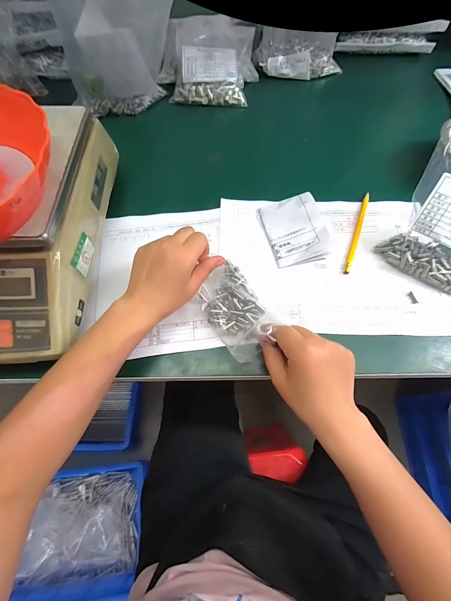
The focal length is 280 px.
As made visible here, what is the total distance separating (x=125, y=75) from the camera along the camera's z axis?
457 millimetres

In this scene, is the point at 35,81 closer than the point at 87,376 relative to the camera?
No

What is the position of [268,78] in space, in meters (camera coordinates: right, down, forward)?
(0.082, -0.425, 0.535)

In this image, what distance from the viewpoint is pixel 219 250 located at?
0.390 meters

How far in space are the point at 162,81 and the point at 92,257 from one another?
0.396 metres

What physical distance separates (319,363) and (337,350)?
0.027 meters

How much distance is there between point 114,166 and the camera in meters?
0.413

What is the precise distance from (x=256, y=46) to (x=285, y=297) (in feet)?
1.694

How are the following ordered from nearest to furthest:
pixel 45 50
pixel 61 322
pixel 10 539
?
pixel 10 539 → pixel 61 322 → pixel 45 50

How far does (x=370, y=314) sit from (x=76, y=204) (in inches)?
14.64

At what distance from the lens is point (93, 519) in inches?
29.27

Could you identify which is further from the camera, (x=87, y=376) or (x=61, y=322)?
(x=61, y=322)

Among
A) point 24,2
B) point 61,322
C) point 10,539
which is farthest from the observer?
point 24,2

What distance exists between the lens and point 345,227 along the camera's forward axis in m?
0.399

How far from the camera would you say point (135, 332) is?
0.282m

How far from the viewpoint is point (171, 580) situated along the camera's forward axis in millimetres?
309

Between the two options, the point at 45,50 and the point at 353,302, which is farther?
the point at 45,50

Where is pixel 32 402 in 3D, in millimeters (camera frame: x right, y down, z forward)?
(-166, 88, 242)

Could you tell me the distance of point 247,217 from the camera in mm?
408

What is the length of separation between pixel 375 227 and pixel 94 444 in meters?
0.891

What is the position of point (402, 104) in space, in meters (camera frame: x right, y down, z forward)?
(0.349, -0.386, 0.552)

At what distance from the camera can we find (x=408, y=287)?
357 mm

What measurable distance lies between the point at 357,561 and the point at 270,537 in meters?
0.147
